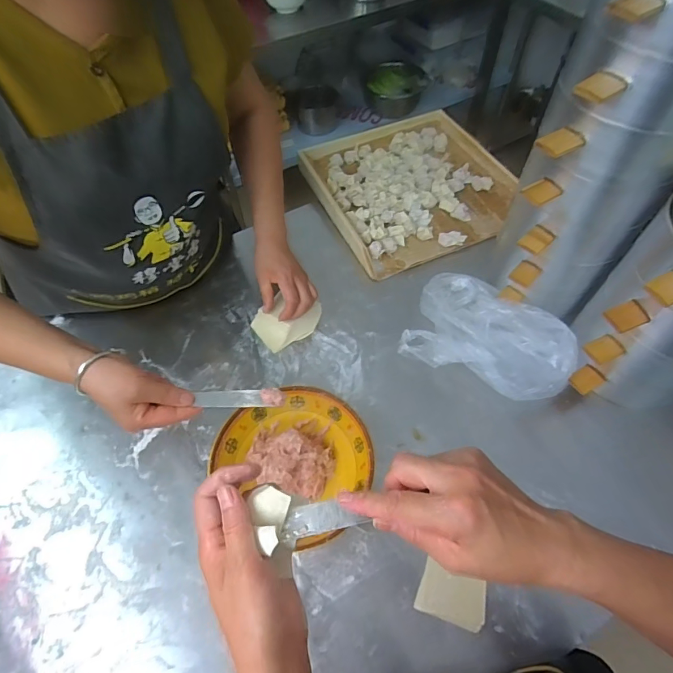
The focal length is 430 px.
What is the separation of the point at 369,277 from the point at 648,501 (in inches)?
22.61

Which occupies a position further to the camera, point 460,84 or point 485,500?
point 460,84

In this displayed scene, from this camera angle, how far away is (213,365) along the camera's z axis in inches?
27.41

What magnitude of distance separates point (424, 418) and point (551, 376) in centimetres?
20.6

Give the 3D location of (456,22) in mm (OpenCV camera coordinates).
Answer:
(457, -1196, 1648)

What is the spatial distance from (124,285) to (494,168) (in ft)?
2.401

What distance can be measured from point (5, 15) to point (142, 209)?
0.207 metres

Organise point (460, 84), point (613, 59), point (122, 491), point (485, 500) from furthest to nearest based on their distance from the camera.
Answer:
point (460, 84)
point (122, 491)
point (613, 59)
point (485, 500)

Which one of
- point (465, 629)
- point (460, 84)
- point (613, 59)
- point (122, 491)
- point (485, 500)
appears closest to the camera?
point (485, 500)

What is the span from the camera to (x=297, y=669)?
0.905 ft

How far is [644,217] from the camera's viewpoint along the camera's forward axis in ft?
1.808

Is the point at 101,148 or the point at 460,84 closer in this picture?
the point at 101,148

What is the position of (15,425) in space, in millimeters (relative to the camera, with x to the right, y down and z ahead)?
(-480, 132, 645)

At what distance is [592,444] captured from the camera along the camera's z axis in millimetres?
711

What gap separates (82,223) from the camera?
504 mm

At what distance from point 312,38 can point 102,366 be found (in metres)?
1.906

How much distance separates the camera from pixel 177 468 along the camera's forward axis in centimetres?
60.6

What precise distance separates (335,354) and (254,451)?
0.205 meters

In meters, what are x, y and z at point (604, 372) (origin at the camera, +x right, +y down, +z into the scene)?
(0.383, 0.052, 0.618)

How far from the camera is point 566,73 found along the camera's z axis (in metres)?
0.487

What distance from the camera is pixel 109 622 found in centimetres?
51.0

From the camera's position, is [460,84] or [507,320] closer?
[507,320]

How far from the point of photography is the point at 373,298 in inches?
30.40
